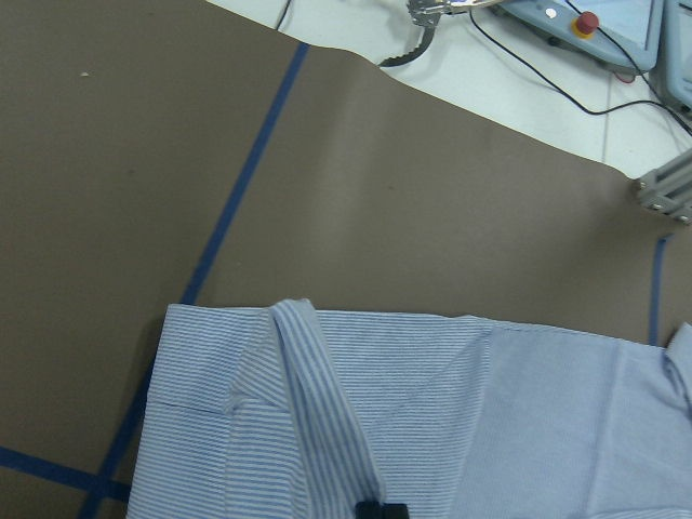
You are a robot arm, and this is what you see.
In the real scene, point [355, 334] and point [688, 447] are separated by 30.6 centimetres, point to point.
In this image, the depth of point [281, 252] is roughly 40.3 centimetres.
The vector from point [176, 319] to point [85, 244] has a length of 8.3 centimetres.
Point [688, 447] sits 42.7 centimetres from the camera.
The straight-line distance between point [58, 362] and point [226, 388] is 11.0 centimetres.
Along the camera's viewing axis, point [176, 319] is 34.2 centimetres out.
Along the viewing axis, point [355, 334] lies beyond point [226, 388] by 6.0 centimetres.
